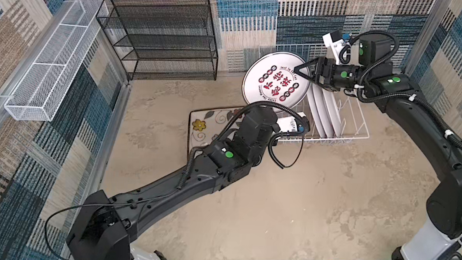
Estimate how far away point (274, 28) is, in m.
1.11
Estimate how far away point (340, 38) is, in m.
0.73
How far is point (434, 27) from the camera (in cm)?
107.6
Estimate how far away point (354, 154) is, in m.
0.99
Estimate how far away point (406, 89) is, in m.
0.59
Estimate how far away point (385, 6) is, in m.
1.05
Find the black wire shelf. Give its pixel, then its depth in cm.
(162, 36), 112.1 cm
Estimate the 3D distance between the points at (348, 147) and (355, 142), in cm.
3.2
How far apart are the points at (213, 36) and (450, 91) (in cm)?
84.4
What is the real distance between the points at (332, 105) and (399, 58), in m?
0.50
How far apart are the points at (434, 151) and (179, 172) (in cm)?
44.3
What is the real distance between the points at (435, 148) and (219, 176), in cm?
37.9
